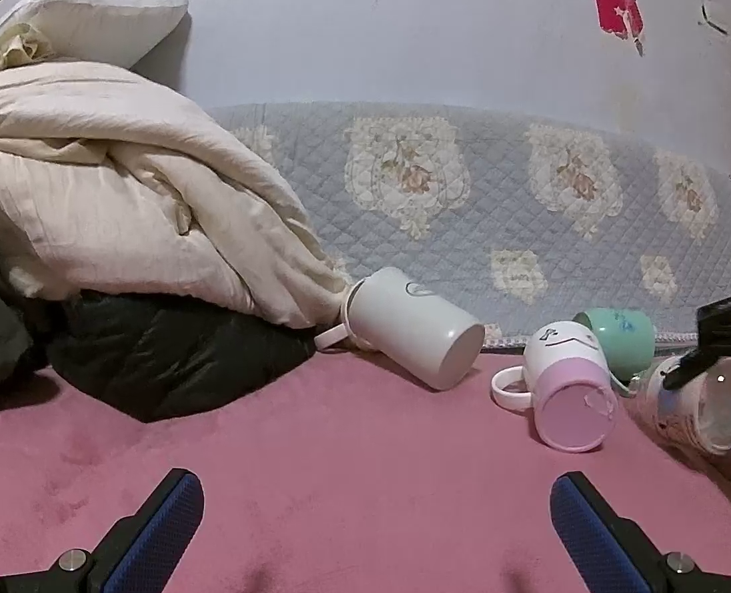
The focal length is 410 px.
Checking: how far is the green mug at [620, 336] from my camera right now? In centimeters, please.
40 cm
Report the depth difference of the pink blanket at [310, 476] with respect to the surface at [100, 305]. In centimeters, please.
-5 cm
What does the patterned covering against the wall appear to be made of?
It appears to be made of quilted fabric.
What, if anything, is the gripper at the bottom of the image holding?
Nothing; it is open and empty.
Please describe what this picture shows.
Several mugs and a clear container lie on a pink fabric surface, with a pale bundle of cloth and a dark puffy item to the left and a patterned quilted cover behind them.
